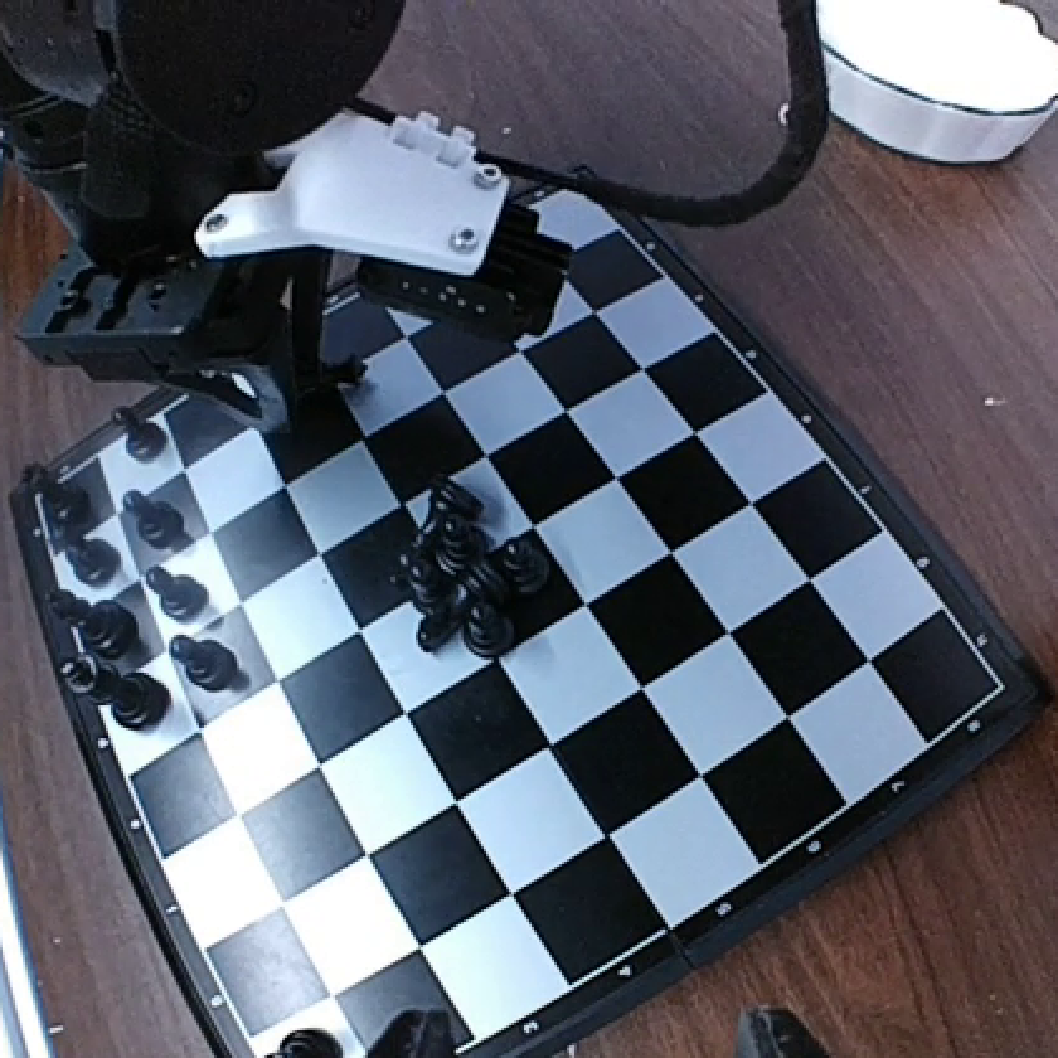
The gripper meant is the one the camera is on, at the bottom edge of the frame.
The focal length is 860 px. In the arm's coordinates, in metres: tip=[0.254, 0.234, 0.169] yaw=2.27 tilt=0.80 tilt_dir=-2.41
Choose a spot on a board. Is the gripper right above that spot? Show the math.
Board: at (593, 807)
Spot straight below the gripper: (616, 983)
Gap right in the image ≈ -0.005 m
Gap up in the image ≈ 0.051 m
Image right, in the arm's axes = (cos(yaw), sin(yaw)) = (cos(2.27), sin(2.27)) = (-0.644, 0.765)
Image up, in the arm's axes = (-sin(yaw), cos(yaw)) = (-0.765, -0.644)
Move = gap right · image right + gap up · image up = -0.005 · (-0.644, 0.765) + 0.051 · (-0.765, -0.644) = (-0.036, -0.037) m
New position = tip + move = (0.254, 0.234) + (-0.036, -0.037) = (0.218, 0.197) m
Distance to move = √((-0.036)² + (-0.037)²) = 0.052 m
Lined up (within 0.02 m)? 0.052 ≥ 0.02, so no
